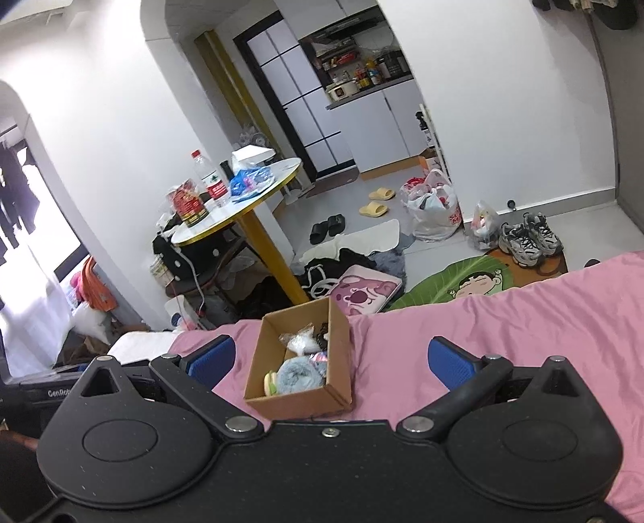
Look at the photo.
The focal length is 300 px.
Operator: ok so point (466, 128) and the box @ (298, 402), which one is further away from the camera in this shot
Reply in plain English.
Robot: It would be point (466, 128).
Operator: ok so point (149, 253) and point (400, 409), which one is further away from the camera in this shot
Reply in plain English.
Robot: It would be point (149, 253).
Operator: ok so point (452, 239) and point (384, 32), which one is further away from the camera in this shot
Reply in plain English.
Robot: It would be point (384, 32).
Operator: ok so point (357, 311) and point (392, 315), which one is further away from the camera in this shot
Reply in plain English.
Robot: It would be point (357, 311).
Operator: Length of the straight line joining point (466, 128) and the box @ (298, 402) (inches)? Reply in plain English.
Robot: roughly 48.4 in
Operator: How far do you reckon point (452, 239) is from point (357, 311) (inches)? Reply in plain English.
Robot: Approximately 25.3 in.
